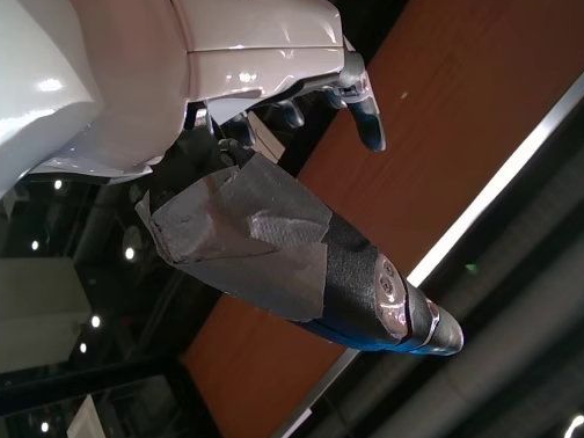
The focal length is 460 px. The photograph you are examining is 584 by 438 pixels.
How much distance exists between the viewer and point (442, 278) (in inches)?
119.07

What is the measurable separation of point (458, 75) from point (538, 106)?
0.367ft

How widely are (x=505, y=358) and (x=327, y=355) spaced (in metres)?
2.417

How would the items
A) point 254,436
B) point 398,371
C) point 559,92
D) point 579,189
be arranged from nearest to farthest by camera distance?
1. point 559,92
2. point 254,436
3. point 579,189
4. point 398,371

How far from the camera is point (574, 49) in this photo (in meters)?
0.499

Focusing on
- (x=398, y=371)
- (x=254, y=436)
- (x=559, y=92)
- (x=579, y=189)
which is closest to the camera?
(x=559, y=92)

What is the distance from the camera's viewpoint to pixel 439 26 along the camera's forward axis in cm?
61.6

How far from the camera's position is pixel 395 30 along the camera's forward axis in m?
0.664

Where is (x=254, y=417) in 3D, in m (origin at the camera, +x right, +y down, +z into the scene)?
(-0.066, 0.350, 0.811)

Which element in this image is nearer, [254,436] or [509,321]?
[254,436]

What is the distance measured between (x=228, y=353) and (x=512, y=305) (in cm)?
232.4

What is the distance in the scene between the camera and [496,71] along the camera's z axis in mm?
558

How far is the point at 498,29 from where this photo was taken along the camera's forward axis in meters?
0.560

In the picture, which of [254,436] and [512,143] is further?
[254,436]

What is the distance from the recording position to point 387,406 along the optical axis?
321.9 centimetres

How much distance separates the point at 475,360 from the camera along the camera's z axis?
282.4 centimetres

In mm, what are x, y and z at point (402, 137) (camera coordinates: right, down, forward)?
(154, -114, 640)

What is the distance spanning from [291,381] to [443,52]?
54.8cm

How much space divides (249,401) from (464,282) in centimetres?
239.8

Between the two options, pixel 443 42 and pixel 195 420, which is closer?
pixel 443 42

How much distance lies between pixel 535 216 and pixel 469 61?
238.7 cm

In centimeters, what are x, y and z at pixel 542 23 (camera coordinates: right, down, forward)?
(28.9, -22.5, 52.5)

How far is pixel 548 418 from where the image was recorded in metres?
2.545
